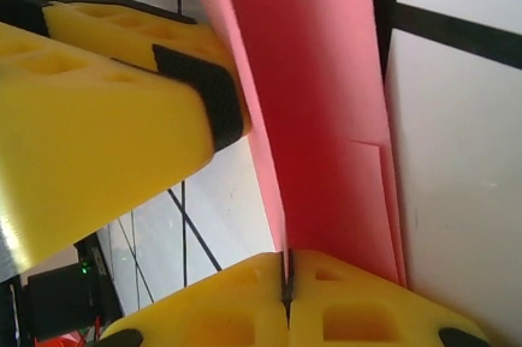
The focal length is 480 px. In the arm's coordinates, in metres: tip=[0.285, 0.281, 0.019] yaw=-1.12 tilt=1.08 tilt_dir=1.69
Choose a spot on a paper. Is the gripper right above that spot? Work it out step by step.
Paper: at (303, 49)
Going straight down, the gripper lands at: (333, 264)
Gap right in the picture: about -0.001 m
Gap up in the picture: about 0.045 m
Picture right, in the arm's axes = (cos(yaw), sin(yaw)) = (cos(-1.12), sin(-1.12)) = (0.436, -0.900)
Picture up, in the arm's axes = (-sin(yaw), cos(yaw)) = (0.900, 0.436)
Move = gap right * picture right + gap up * picture up = -0.001 * (0.436, -0.900) + 0.045 * (0.900, 0.436) = (0.040, 0.021) m
Target = tip + move = (0.285, 0.281) + (0.040, 0.021) = (0.325, 0.302) m
Length of the move = sqrt(0.040^2 + 0.021^2) = 0.045 m
Lined up (within 0.02 m)? 0.045 >= 0.02, so no
